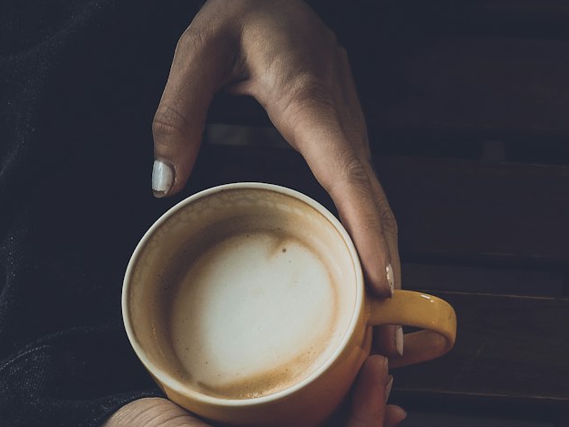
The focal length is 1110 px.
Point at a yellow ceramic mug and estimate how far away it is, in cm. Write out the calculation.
Pixel: (263, 311)
Edge pixels: (126, 277), (444, 351)
Apparent size = √((444 − 126)² + (351 − 277)²) = 326 px
Real size ≈ 12.3 cm
Depth = focal length × real size / apparent size = 1110 × 12.3 / 326 = 41.9 cm
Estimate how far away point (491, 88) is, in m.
0.527
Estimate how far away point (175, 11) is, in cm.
51.1
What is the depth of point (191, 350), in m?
0.417
